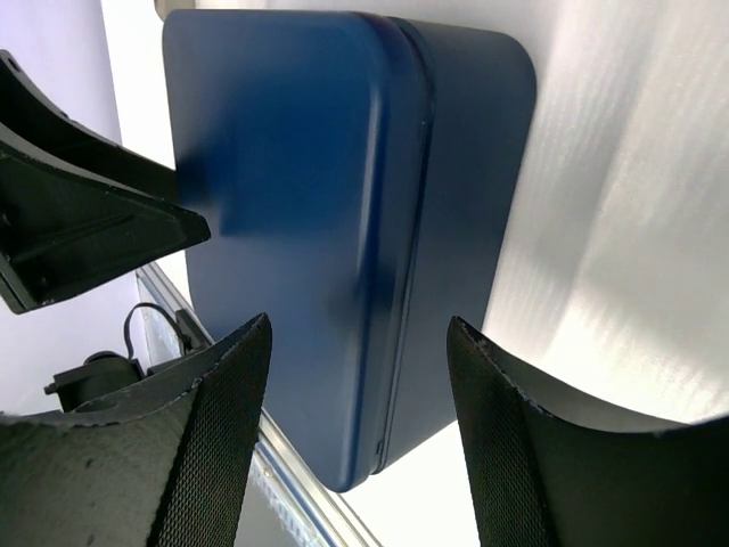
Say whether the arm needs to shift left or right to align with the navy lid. Left.
